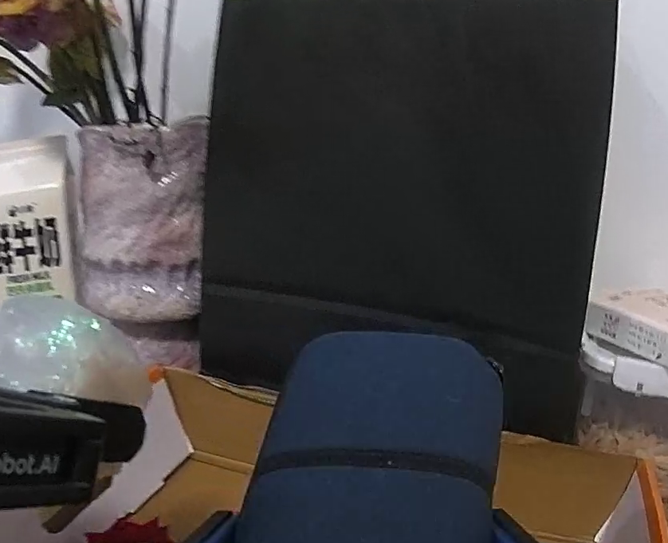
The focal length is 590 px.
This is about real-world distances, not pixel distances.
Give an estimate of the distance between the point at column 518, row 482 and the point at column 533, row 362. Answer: I'd say 76 mm.
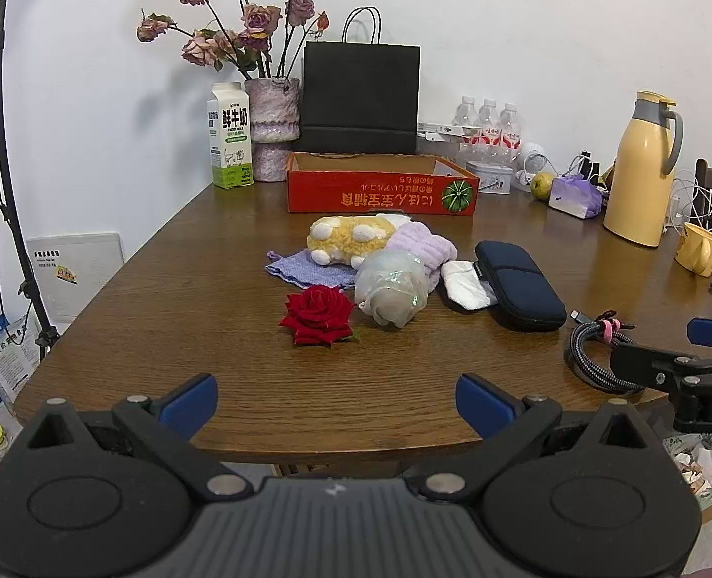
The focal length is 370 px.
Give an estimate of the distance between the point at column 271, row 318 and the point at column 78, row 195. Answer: I'd say 979 mm.
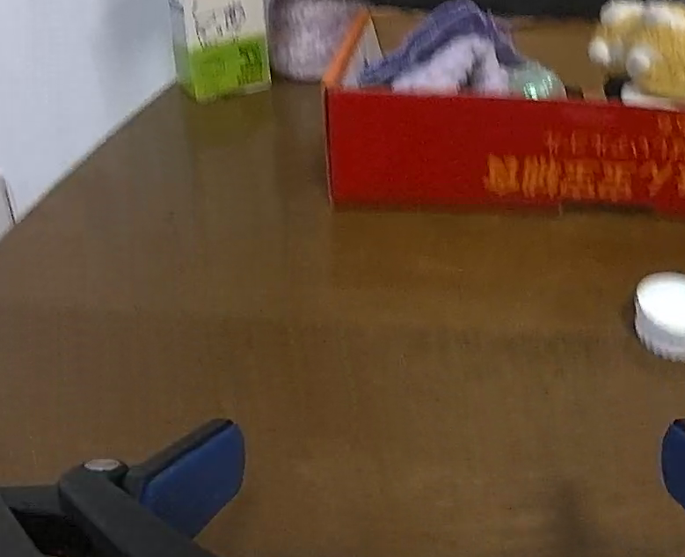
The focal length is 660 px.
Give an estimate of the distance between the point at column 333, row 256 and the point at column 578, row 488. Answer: I'd say 177 mm.
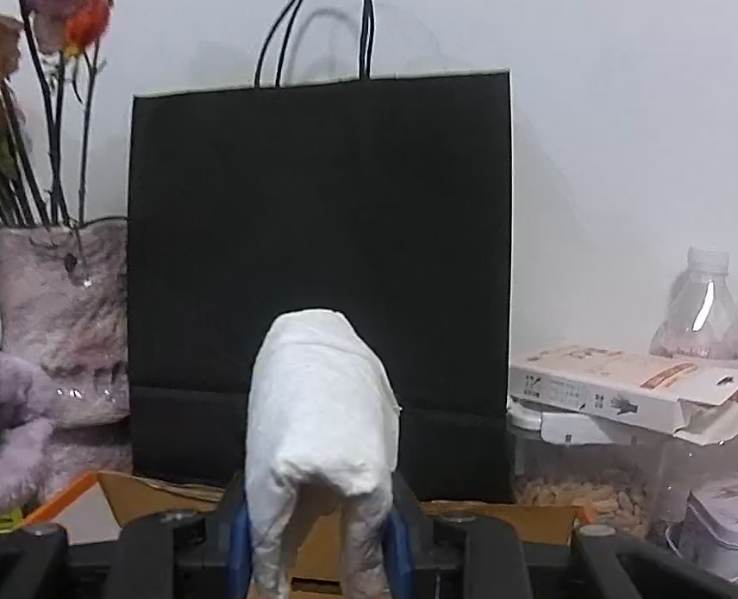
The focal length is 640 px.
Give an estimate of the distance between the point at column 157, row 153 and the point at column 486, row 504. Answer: I'd say 306 mm.
